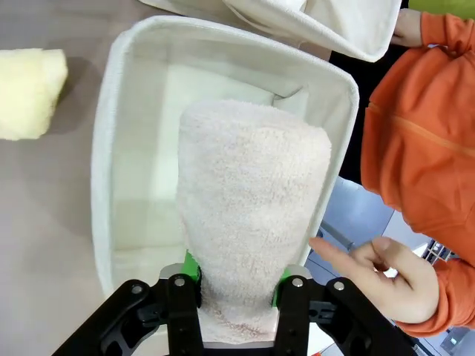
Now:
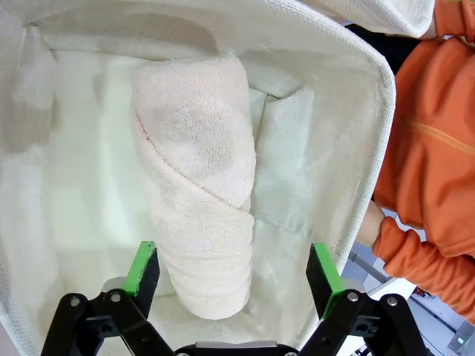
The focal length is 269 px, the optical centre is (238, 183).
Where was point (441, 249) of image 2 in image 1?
[417, 225]
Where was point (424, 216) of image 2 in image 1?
[402, 195]
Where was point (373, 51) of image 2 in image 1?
[344, 73]
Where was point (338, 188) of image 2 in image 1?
hidden
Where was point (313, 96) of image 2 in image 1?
[307, 96]
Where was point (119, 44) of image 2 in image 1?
[178, 57]
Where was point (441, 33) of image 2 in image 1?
[425, 43]
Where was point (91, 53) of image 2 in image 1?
[158, 60]
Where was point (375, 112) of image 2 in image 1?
[346, 109]
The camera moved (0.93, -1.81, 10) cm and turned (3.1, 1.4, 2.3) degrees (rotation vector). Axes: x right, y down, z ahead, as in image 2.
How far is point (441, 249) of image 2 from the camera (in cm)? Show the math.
In image 1: (417, 225)
Lens distortion: too large to triangulate
Estimated depth ≈ 33.3 cm
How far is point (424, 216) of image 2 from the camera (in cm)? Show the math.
In image 1: (402, 195)
Lens distortion: too large to triangulate
Estimated depth ≈ 33.9 cm
